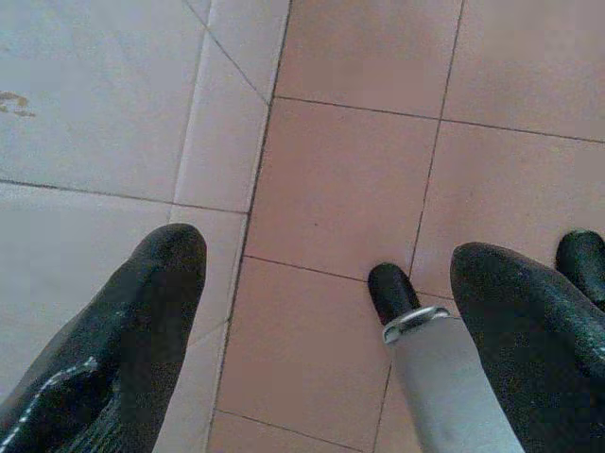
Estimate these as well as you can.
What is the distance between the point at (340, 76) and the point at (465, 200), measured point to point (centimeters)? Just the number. 31.5
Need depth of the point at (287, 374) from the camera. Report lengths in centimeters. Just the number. 72.5
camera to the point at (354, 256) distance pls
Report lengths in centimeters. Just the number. 70.1
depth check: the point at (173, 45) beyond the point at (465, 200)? no
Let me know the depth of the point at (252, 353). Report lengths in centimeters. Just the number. 74.0
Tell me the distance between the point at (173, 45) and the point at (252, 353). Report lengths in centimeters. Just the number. 56.0
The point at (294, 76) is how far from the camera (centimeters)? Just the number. 72.3
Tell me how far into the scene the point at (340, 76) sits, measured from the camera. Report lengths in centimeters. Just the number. 70.5
